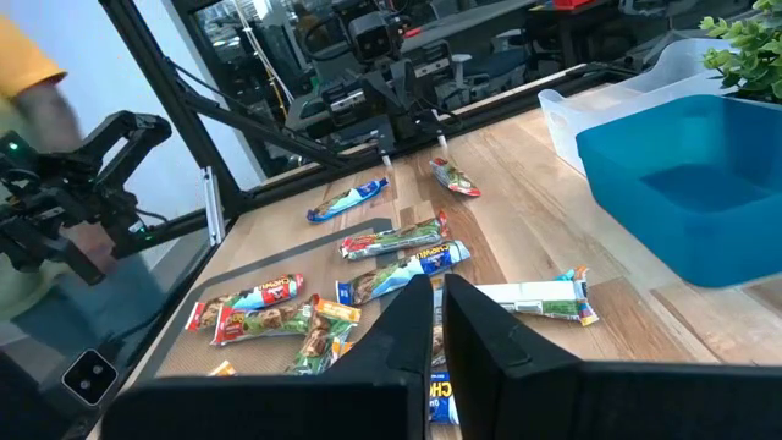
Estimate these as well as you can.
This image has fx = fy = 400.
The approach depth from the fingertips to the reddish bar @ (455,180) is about 405 millimetres.
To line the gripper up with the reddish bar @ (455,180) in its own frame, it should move 62 millimetres right and 75 millimetres down.
